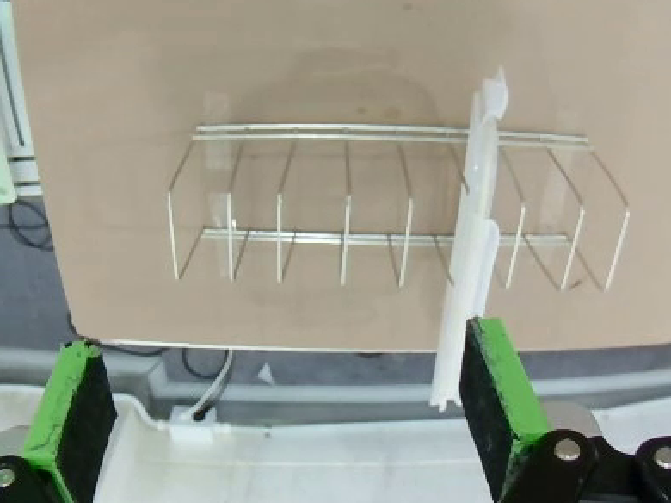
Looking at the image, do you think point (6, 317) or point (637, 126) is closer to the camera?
point (637, 126)

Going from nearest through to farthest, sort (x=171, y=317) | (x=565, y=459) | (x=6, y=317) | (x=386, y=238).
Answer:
(x=565, y=459) < (x=386, y=238) < (x=171, y=317) < (x=6, y=317)

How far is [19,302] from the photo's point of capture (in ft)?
5.700

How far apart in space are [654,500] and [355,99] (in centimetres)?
38.7

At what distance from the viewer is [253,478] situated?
1.658m

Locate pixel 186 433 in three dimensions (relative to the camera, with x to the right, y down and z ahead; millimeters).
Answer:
(-435, 543, 1768)

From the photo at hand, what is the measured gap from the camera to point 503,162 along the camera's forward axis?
458mm

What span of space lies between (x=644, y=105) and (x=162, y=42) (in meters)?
0.367

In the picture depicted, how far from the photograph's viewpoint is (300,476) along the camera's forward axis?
1.665 m

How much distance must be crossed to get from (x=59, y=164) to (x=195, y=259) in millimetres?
139

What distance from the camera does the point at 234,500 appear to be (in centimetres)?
159.2

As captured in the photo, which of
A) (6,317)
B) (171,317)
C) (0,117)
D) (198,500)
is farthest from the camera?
(6,317)

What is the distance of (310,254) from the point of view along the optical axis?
19.78 inches

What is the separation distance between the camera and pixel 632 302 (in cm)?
51.8

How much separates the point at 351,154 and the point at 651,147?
239 mm

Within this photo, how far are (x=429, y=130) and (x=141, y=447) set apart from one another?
1596 millimetres

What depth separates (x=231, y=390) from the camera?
1921mm

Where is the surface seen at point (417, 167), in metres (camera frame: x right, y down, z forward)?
(0.062, -0.062, 0.464)

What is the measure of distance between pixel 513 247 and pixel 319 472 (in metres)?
1.344

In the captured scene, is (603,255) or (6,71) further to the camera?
(6,71)

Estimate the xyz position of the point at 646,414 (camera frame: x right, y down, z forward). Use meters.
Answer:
(0.957, 0.512, 1.728)

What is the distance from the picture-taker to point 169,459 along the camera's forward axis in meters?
1.708

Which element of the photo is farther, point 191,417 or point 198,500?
point 191,417
